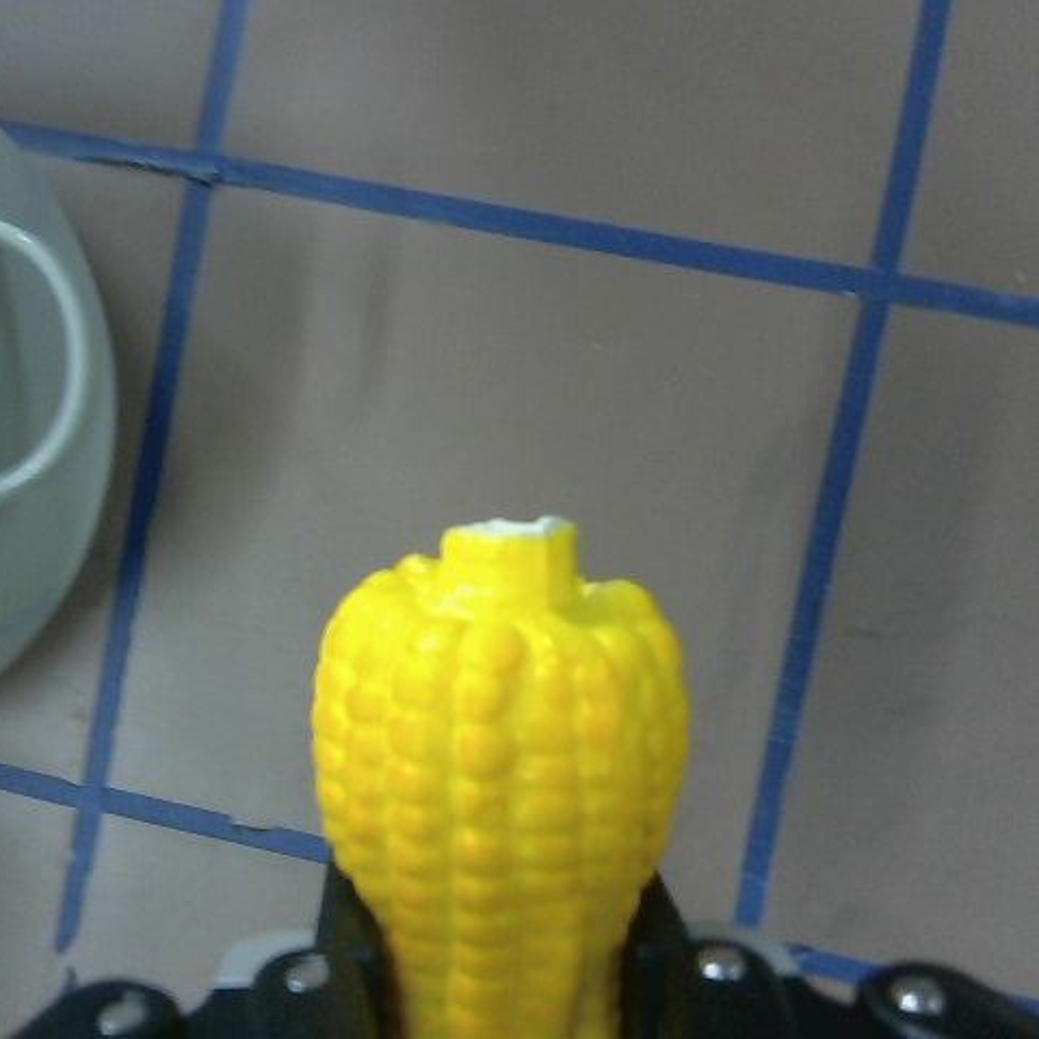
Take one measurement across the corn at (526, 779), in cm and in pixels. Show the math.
True size ≈ 4.6 cm
Opposite edges: (317, 779), (678, 779)
Apparent size = 678 - 317 = 361 px
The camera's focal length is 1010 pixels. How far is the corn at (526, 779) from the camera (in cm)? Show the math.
Depth = focal length × true size / apparent size = 1010 × 4.6 / 361 = 12.9 cm
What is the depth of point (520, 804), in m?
0.12
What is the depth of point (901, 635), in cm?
34.8
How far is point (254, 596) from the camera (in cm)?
37.1
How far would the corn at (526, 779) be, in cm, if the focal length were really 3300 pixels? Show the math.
Depth = focal length × true size / apparent size = 3300 × 4.6 / 361 = 42.0 cm
